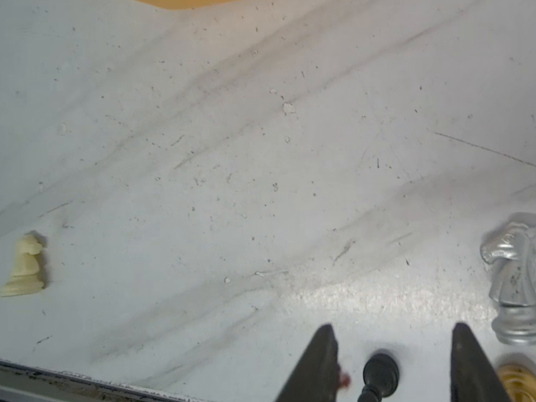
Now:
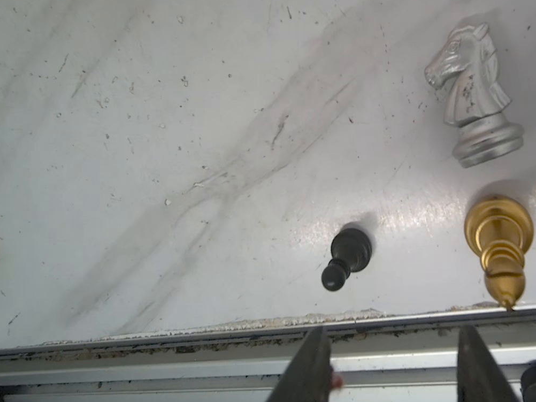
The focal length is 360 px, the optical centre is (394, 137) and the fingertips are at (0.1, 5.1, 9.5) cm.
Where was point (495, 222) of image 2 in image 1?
[517, 395]
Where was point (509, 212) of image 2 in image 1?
[530, 388]
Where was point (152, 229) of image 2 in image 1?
[205, 299]
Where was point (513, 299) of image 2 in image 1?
out of view
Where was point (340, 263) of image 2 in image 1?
[374, 391]
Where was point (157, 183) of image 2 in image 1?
[223, 261]
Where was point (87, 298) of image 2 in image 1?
[122, 343]
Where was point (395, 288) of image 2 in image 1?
out of view
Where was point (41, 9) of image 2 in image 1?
[175, 95]
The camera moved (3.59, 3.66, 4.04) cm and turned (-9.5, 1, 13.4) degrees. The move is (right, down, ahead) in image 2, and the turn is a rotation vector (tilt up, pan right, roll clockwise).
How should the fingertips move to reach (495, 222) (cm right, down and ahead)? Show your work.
Same point in image 1: (517, 395)
Lens distortion: small, but non-square pixels can throw off triangulation
Depth ~ 15.0 cm
Right of the camera ~ 4.2 cm
Down from the camera ~ 3.3 cm
Offset = (right, down, depth) - fingertips = (4.2, 3.3, 15.0) - (0.1, 5.1, 9.5) = (4.1, -1.8, 5.5) cm
Is that point where the fingertips would close? no
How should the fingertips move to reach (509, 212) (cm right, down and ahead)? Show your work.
Same point in image 1: (530, 388)
Lens distortion: small, but non-square pixels can throw off triangulation
Depth ~ 15.2 cm
Right of the camera ~ 4.9 cm
Down from the camera ~ 2.9 cm
Offset = (right, down, depth) - fingertips = (4.9, 2.9, 15.2) - (0.1, 5.1, 9.5) = (4.8, -2.2, 5.7) cm
Is that point where the fingertips would close? no
